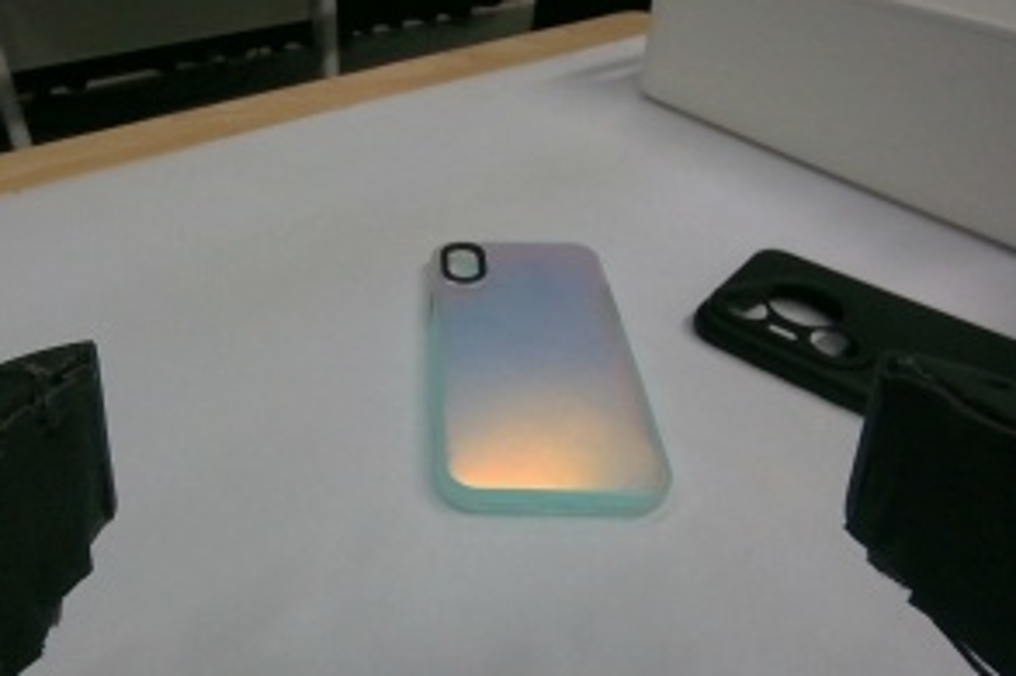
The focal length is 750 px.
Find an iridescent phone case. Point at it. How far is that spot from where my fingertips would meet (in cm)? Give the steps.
Where the fingertips would meet: pixel (478, 391), depth ≈ 11.2 cm
Iridescent phone case: pixel (549, 448), depth ≈ 24.3 cm
Ahead = object depth - fingertip depth = 24.3 - 11.2 = 13.1 cm
Right of the fingertips ≈ 3.6 cm
Down from the fingertips ≈ 2.7 cm
Distance = √(ahead² + right² + down²) = √(13.1² + 3.6² + 2.7²) = 13.9 cm
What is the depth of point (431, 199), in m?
0.39
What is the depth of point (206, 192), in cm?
38.6
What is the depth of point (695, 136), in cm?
45.4
